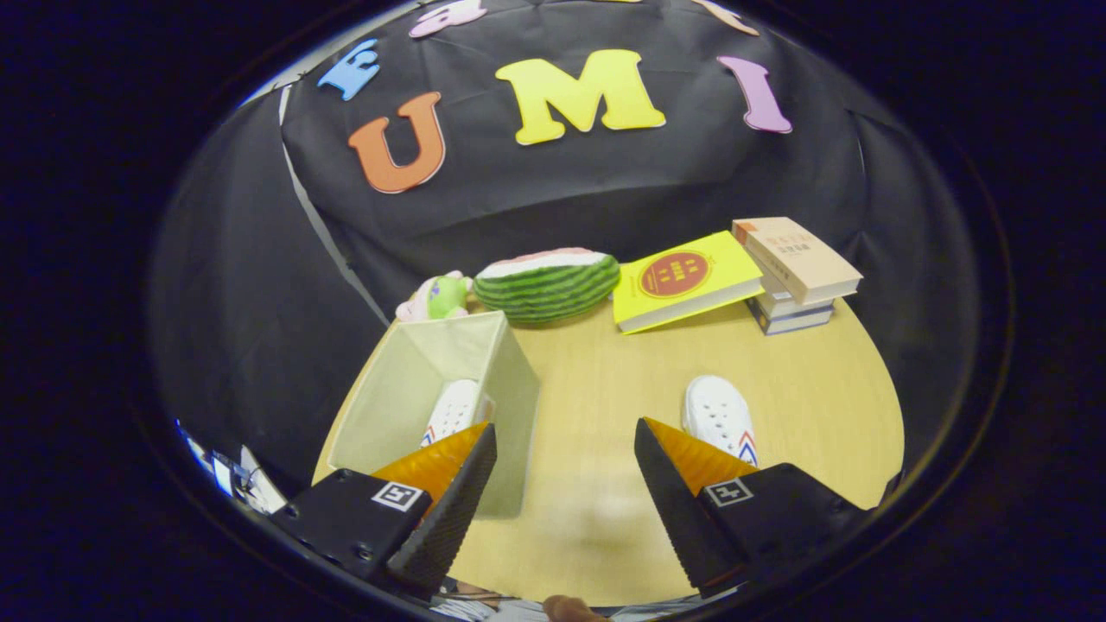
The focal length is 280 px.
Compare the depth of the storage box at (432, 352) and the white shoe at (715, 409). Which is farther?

storage box

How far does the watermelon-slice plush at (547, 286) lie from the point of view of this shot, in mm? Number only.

476

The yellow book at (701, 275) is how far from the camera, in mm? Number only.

430

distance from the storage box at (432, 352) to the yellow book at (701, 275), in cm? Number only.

46.7

